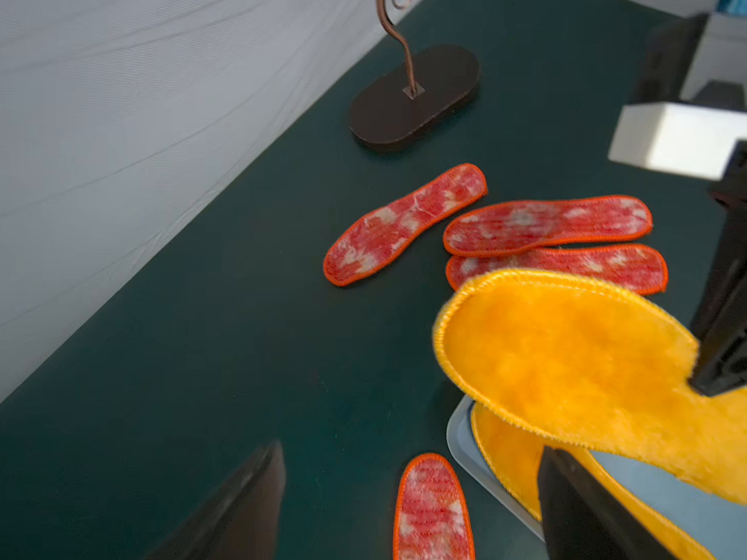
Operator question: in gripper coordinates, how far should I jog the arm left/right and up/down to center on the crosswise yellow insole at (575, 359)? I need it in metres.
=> right: 0.087m, then down: 0.032m
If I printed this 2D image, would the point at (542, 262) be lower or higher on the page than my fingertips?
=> higher
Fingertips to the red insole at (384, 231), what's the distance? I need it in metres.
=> approx. 0.361m
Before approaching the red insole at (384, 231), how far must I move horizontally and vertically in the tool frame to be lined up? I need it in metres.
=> left: 0.035m, then down: 0.065m
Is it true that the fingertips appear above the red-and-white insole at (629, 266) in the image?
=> no
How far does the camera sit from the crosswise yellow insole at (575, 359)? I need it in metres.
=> approx. 0.182m
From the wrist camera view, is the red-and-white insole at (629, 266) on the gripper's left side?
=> no
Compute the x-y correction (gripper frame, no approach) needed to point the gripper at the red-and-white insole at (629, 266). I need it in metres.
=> right: 0.243m, then down: 0.077m
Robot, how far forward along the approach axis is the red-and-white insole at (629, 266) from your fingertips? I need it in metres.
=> approx. 0.283m
